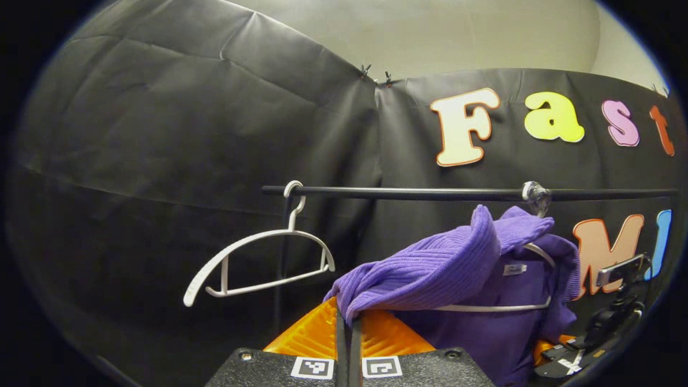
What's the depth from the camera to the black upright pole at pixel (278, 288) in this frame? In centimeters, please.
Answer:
32.5 cm
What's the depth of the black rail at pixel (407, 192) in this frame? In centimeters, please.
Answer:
27.8 cm
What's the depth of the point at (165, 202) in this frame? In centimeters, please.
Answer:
30.9 cm
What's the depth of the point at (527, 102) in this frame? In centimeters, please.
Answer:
53.4 cm
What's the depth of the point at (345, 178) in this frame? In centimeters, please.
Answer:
71.8 cm
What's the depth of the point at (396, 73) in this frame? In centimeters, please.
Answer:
105.1 cm
